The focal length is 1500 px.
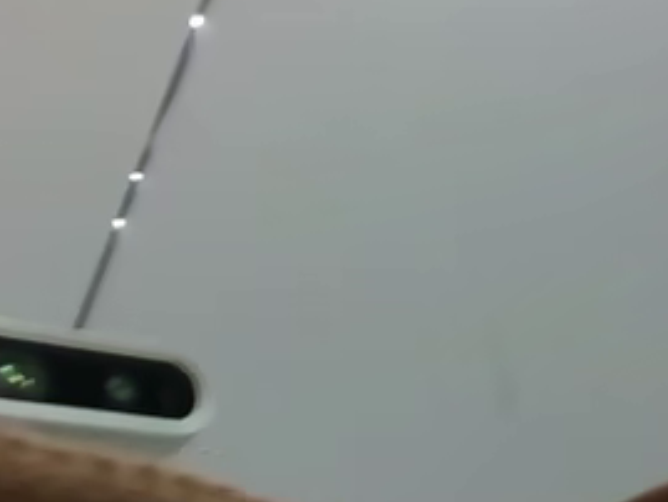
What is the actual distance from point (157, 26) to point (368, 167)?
5.21 inches

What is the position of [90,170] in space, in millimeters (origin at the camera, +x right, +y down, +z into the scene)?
(-124, -41, 785)

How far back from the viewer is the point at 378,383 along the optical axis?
813 mm

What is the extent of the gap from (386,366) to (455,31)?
19.0 centimetres

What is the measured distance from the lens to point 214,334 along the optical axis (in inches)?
31.27

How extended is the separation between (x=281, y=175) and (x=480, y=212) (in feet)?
0.37

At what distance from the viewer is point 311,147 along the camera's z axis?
0.82m

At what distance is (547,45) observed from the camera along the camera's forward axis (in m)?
0.86

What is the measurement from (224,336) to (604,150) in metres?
0.24

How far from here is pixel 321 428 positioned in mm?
804

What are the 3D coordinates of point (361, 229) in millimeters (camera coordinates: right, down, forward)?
(15, -11, 818)

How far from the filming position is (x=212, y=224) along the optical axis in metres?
0.80

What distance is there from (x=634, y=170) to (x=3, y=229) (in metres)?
0.35

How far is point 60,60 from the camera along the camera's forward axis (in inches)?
30.96

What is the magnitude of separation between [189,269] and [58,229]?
0.227 feet

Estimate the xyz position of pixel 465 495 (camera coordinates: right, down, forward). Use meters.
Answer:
(0.073, 0.135, 0.821)

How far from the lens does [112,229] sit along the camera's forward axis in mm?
785

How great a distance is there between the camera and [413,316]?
822 mm
